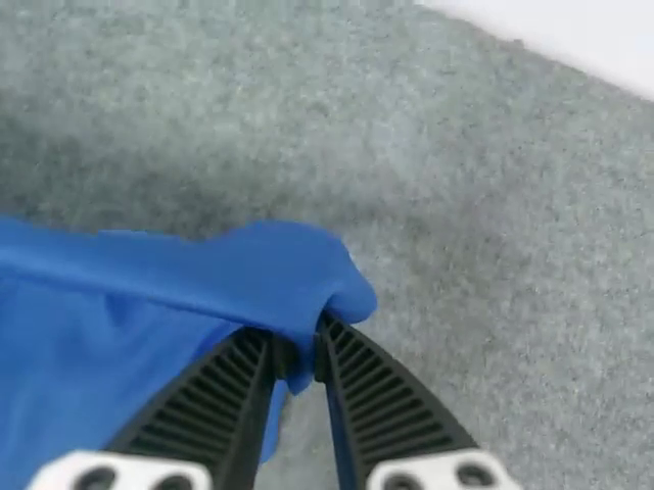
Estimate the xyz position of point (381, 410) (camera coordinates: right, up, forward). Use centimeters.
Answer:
(1.2, -3.4, 9.2)

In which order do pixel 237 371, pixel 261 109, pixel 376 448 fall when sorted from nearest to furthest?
pixel 376 448 → pixel 237 371 → pixel 261 109

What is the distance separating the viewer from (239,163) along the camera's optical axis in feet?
0.892

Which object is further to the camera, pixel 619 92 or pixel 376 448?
pixel 619 92

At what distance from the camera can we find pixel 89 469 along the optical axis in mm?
72

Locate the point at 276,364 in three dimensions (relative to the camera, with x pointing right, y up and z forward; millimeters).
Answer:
(-12, -32, 121)

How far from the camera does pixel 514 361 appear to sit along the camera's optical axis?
0.289 metres

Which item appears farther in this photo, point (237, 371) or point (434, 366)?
point (434, 366)

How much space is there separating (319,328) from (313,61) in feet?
0.684

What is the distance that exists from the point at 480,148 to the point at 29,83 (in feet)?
0.884

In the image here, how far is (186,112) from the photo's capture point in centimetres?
27.0

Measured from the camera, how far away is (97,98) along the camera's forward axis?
26.3 cm

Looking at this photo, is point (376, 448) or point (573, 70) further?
point (573, 70)

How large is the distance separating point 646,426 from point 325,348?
0.962ft

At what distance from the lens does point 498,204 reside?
0.298m

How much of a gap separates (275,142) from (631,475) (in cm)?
30.9

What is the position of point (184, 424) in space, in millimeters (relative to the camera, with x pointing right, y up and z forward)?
(-26, -34, 87)

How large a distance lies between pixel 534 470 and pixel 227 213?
0.795ft

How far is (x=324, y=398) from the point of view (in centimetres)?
26.6

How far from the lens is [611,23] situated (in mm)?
293

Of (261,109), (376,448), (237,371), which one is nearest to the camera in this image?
(376,448)

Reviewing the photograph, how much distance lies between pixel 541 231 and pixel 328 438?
186 mm

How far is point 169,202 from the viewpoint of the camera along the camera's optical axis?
10.35 inches
